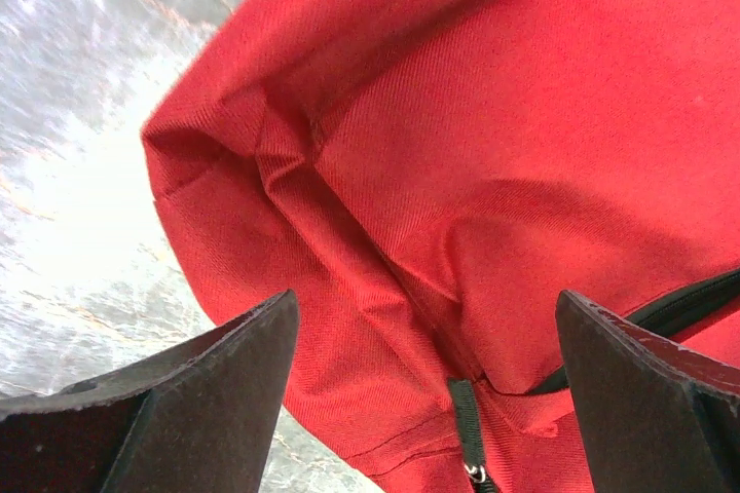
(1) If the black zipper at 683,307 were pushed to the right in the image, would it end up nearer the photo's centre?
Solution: no
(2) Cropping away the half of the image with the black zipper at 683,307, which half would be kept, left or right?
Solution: left
